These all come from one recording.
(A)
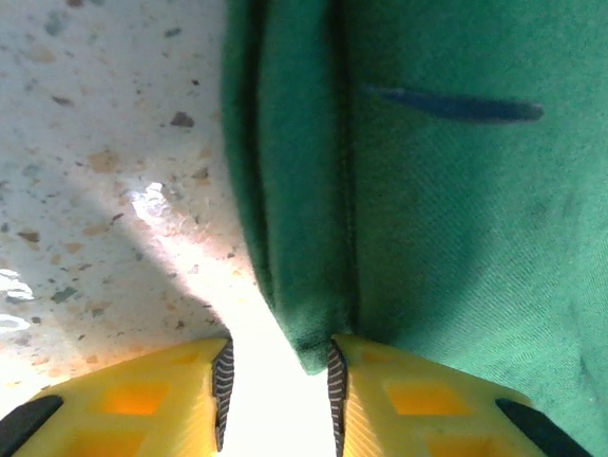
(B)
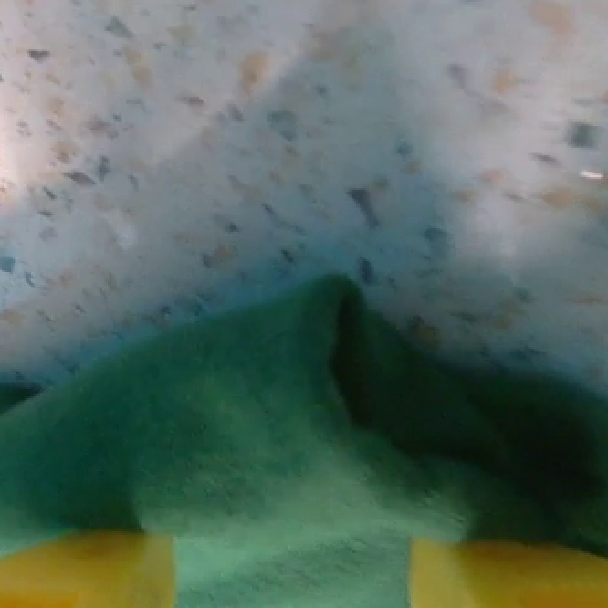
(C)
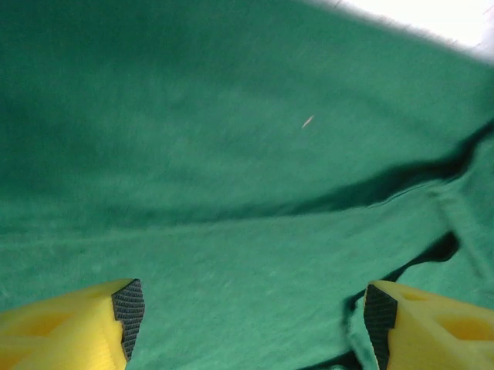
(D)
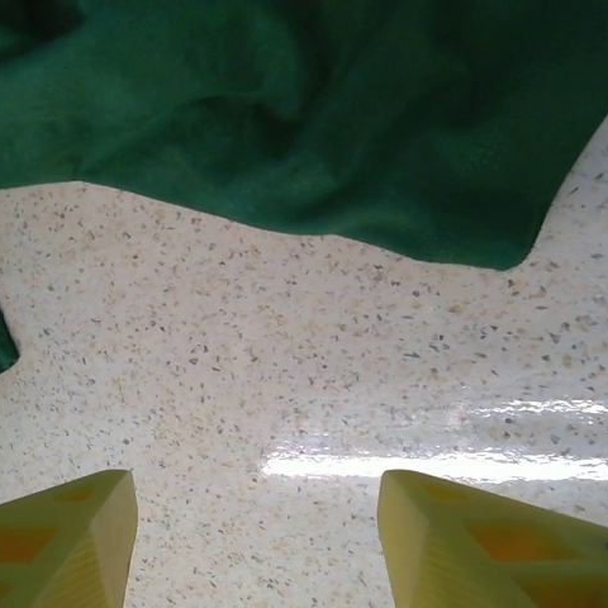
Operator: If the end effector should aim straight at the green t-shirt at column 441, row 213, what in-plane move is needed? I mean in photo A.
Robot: 29 mm to the right and 38 mm up
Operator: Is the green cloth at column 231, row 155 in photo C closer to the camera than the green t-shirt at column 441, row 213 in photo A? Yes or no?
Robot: No
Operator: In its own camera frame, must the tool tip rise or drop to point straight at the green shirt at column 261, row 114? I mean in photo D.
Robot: Up
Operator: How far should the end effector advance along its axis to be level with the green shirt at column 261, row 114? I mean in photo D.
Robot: 114 mm
